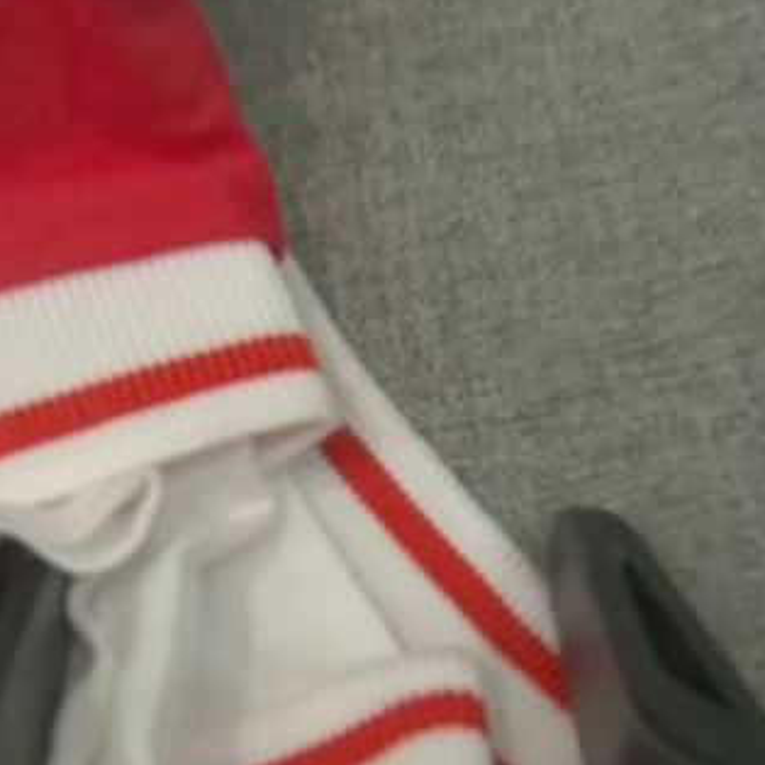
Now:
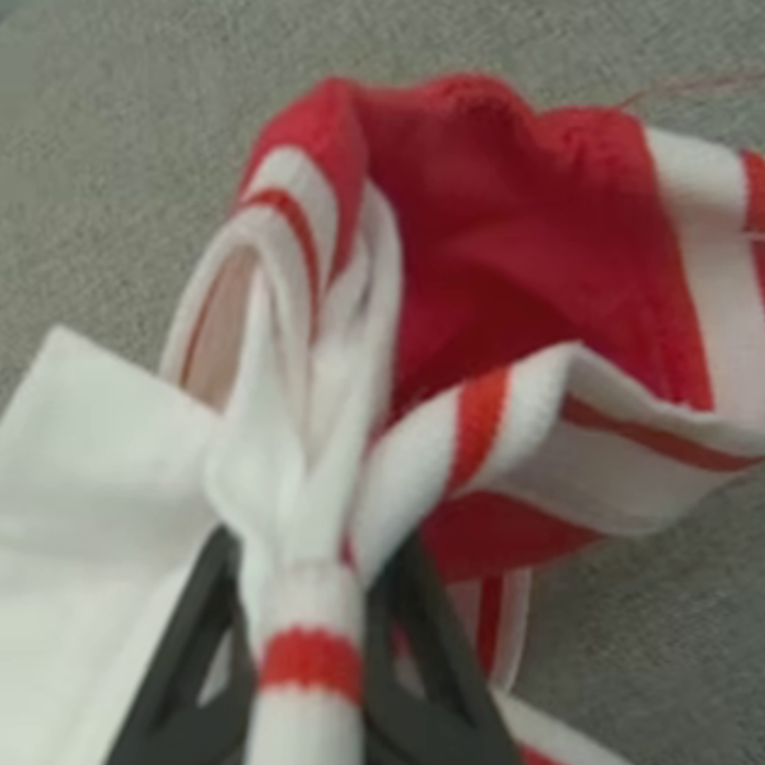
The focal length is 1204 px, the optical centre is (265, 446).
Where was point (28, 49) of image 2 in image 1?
out of view
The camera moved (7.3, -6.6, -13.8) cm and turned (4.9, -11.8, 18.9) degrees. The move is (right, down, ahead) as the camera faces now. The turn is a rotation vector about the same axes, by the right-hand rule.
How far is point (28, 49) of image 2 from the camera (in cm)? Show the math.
In image 1: out of view, so can't triangulate
Estimated depth ~ 33.0 cm
